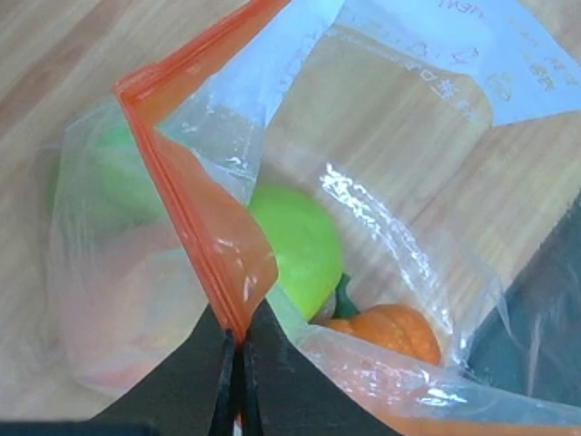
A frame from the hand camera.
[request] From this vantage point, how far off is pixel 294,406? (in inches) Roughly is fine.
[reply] roughly 3 inches
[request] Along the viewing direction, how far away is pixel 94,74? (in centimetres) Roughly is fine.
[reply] roughly 34 centimetres
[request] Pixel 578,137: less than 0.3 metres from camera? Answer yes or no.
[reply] no
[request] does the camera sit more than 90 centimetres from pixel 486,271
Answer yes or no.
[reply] no
